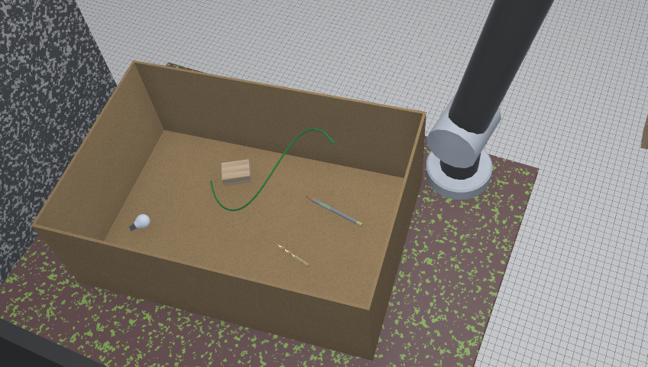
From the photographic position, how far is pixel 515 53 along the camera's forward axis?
1046 mm

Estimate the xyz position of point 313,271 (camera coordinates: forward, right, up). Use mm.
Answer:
(1320, -20, -171)

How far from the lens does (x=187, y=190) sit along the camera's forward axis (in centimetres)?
145.3

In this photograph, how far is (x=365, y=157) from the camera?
1404 millimetres

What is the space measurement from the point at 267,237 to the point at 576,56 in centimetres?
162.5

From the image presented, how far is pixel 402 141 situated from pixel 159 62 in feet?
5.24

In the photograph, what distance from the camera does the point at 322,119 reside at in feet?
4.41

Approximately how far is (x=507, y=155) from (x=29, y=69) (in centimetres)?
147.5

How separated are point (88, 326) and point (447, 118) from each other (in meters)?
0.78

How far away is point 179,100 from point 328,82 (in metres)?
1.15

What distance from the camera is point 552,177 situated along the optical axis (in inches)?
86.92

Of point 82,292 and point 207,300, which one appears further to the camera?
point 82,292

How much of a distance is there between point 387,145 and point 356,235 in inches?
7.43

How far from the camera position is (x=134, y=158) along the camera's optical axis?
4.761 ft

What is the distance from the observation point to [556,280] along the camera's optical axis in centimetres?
200.4

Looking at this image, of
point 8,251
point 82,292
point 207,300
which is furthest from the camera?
point 8,251

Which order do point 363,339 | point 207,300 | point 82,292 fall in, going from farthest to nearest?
point 82,292 → point 207,300 → point 363,339

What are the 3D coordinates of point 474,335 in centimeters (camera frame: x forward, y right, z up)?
(122.5, 26.9, -27.2)

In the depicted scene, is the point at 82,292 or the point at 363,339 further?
the point at 82,292

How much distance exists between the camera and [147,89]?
4.727ft

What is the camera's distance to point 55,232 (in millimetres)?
1161

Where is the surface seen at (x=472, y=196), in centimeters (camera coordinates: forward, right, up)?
(138.0, 30.0, -2.7)

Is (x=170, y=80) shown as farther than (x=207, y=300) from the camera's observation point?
Yes
